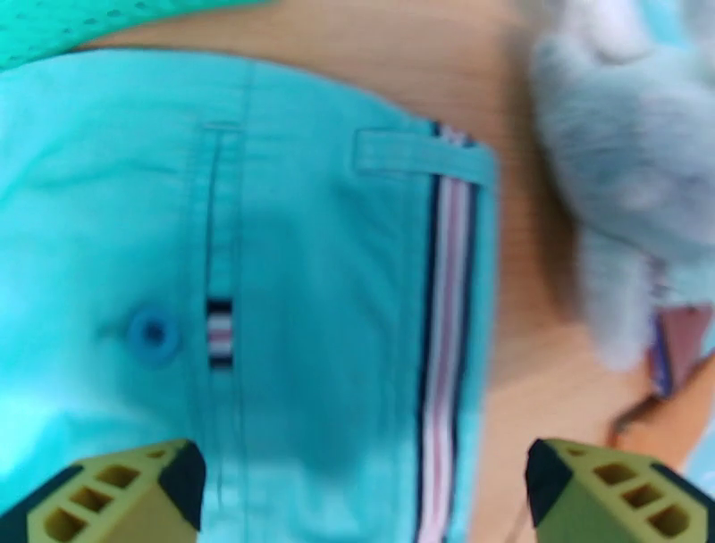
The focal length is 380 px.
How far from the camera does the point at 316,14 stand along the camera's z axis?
0.13 meters

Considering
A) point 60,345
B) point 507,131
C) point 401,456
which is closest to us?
point 60,345

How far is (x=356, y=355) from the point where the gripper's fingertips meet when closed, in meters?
0.04

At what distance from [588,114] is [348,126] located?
0.09m

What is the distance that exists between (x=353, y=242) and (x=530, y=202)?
0.09 m

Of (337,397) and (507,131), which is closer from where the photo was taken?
(337,397)

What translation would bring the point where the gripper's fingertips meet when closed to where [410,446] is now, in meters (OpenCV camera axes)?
(0.012, 0.010, 0.034)

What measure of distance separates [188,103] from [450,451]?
154 mm

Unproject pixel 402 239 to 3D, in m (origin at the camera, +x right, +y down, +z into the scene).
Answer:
(0.011, -0.013, 0.124)

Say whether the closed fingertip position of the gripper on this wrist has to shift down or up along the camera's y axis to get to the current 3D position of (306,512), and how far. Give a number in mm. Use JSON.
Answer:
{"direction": "down", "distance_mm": 32}

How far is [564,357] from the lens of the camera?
15.9cm

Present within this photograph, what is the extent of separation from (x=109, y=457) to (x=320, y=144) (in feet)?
0.37

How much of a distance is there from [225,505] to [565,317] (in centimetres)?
16.3

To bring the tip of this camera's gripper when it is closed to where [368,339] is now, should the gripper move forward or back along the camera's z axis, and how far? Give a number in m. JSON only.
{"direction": "forward", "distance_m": 0.031}

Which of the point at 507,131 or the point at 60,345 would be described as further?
the point at 507,131

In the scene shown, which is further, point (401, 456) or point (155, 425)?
point (401, 456)

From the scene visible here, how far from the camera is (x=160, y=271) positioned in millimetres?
100

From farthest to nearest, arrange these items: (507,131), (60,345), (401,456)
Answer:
(507,131) > (401,456) > (60,345)

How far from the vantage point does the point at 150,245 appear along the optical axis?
0.10 m

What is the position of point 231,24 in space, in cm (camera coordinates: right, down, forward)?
(-5.7, -10.5, 11.8)

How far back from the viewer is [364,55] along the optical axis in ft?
0.44

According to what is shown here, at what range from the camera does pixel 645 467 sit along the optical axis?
6.1 cm

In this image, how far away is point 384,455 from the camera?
0.396ft

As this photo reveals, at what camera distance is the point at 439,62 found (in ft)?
0.48

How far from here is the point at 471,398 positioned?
0.13m

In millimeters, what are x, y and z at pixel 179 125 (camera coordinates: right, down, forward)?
(-62, -50, 103)

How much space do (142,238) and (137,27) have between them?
9.9 cm
